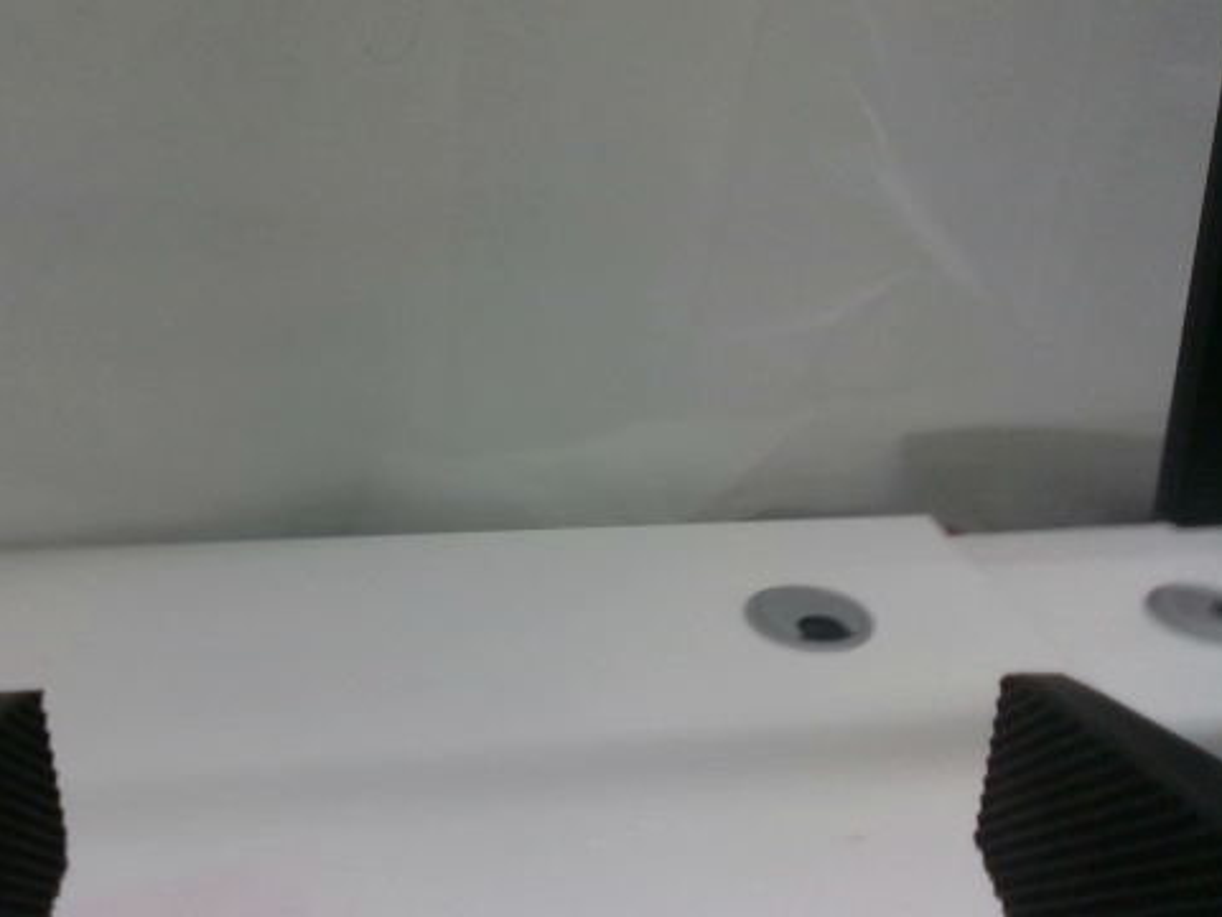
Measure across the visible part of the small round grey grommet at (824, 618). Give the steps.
Physical size ≈ 5.7 cm
Edges: (747, 618), (869, 618)
Apparent size = 869 - 747 = 122 px
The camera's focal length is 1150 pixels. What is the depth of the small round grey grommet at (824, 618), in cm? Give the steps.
Depth = focal length · physical size / apparent size = 1150 · 5.7 / 122 = 53.7 cm
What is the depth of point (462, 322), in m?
0.592
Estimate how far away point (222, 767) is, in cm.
41.2
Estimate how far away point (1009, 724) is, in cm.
11.4
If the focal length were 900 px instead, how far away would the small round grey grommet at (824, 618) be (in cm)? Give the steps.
Depth = focal length · physical size / apparent size = 900 · 5.7 / 122 = 42.0 cm
